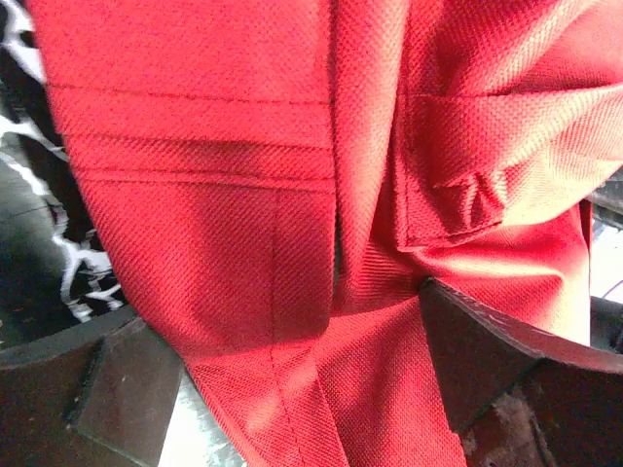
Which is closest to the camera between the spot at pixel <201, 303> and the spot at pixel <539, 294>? The spot at pixel <201, 303>
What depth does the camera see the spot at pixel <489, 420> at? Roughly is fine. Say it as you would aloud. Four inches
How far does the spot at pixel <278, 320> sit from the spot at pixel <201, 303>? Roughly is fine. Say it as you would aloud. One inch
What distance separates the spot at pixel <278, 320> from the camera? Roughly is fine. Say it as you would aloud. Four inches
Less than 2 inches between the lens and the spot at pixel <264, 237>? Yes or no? No
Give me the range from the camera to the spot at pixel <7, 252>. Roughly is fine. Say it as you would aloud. Four inches
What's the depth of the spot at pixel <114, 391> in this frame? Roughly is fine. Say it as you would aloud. Three inches
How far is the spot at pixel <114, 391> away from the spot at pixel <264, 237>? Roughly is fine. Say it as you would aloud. Two inches
